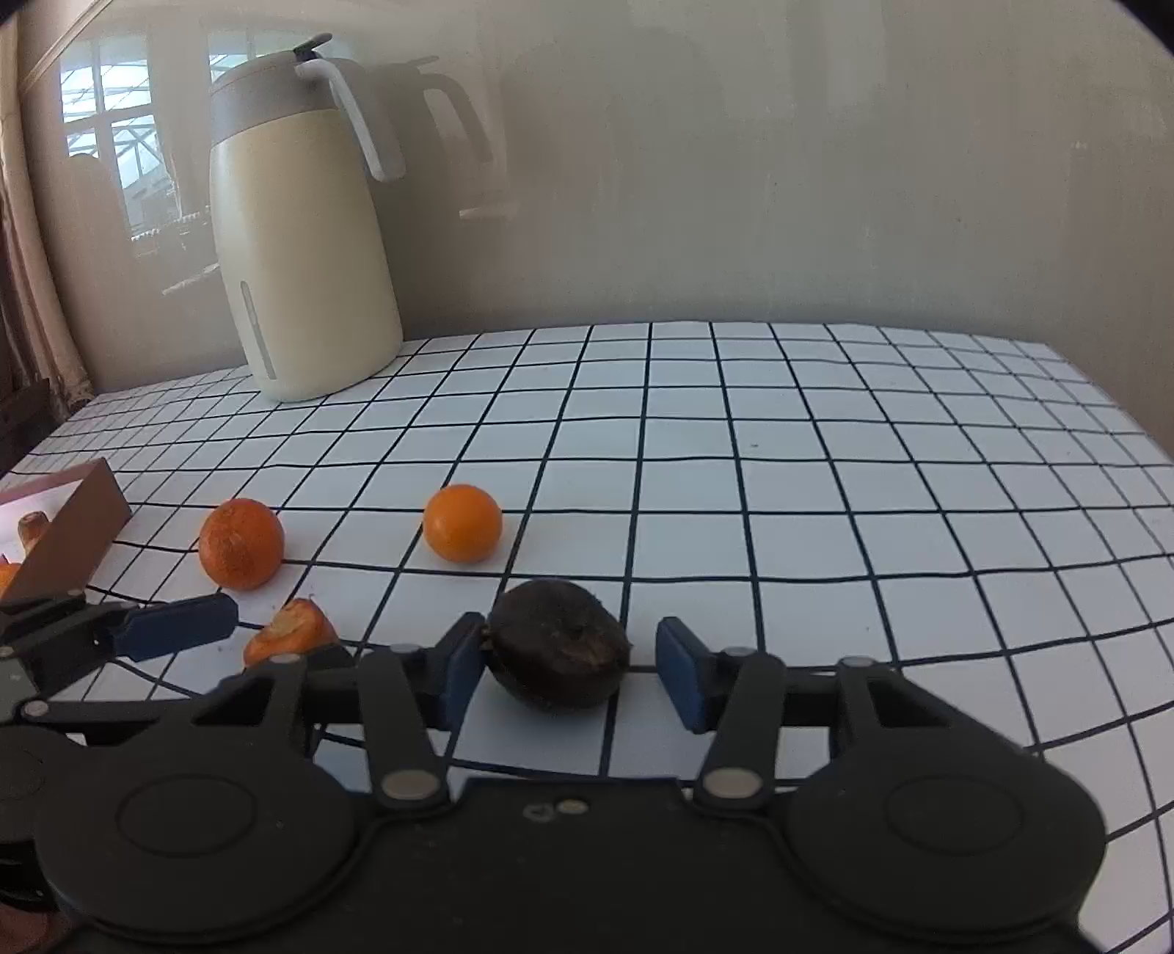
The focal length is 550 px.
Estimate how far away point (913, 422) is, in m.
0.262
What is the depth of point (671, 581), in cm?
19.5
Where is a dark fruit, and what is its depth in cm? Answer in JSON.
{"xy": [560, 650], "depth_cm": 12.9}
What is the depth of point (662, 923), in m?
0.038
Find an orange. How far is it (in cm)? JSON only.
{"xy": [462, 518], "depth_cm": 20.1}
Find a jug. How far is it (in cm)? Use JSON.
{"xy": [299, 246], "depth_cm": 31.1}
